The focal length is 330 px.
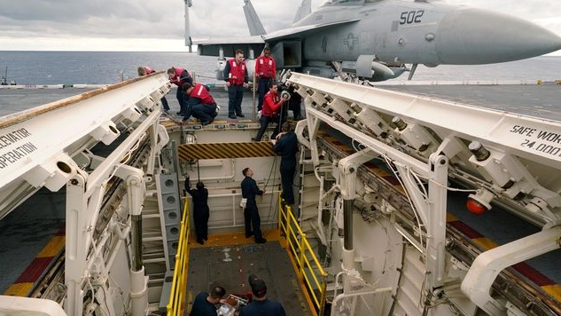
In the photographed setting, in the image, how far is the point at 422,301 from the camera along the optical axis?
457 centimetres

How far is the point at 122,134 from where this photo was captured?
28.0 feet

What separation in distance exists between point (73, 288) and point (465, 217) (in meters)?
4.70

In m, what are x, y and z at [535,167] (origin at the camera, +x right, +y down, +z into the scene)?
(2.53, 0.09, 3.43)

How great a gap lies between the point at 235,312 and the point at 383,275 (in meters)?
2.91

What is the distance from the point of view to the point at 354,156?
17.2 ft

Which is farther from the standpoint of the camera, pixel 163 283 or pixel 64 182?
pixel 163 283

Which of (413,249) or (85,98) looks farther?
(413,249)

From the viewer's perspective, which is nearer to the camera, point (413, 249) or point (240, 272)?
point (413, 249)

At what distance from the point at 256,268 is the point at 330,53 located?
7.26 metres

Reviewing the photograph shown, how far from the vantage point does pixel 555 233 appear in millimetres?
3160

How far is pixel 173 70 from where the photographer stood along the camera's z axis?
1042cm

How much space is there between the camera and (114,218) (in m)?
4.71

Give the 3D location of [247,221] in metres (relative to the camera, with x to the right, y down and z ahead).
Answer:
(-0.97, 1.85, 9.70)

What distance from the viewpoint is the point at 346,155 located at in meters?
6.90

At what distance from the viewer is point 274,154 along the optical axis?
34.0 ft

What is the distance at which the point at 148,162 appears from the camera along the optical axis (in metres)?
6.76

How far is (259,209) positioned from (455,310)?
6.99 m

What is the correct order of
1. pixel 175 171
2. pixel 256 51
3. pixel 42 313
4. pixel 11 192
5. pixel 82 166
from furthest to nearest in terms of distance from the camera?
pixel 256 51
pixel 175 171
pixel 82 166
pixel 11 192
pixel 42 313

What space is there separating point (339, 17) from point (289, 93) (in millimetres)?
3446

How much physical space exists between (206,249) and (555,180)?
799 cm

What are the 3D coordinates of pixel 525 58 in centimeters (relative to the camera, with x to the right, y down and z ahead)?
(427, -175, 602)

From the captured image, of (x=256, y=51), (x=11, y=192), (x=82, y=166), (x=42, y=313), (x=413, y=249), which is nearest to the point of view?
(x=42, y=313)
